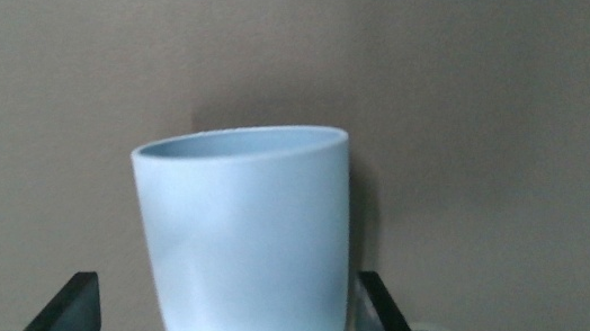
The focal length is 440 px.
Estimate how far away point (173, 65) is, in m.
0.204
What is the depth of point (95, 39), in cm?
20.7
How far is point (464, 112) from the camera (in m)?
0.191
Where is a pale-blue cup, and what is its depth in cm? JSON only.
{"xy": [246, 205], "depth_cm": 13.6}
